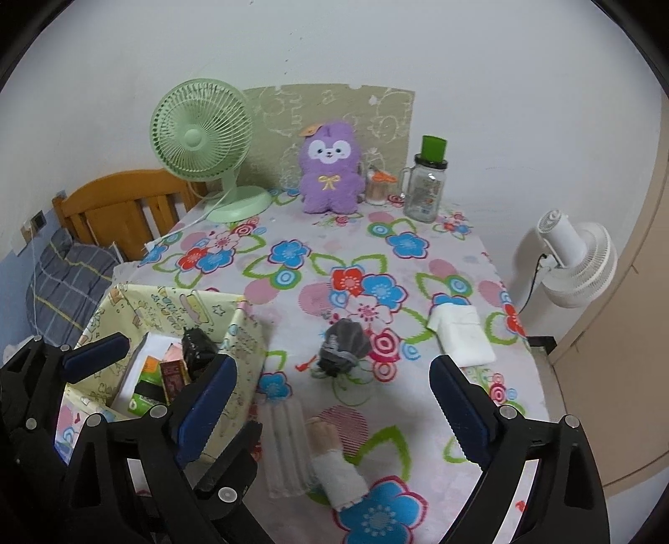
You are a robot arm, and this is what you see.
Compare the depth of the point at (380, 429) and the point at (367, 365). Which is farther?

The point at (367, 365) is the more distant one.

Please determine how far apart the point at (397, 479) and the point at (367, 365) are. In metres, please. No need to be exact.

Close to 0.14 m.

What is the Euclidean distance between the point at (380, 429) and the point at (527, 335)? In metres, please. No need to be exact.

I'd say 1.24 m.

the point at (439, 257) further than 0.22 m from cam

yes

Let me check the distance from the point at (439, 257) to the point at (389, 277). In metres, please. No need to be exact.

0.12 m or so.

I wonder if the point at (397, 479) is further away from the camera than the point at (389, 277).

no

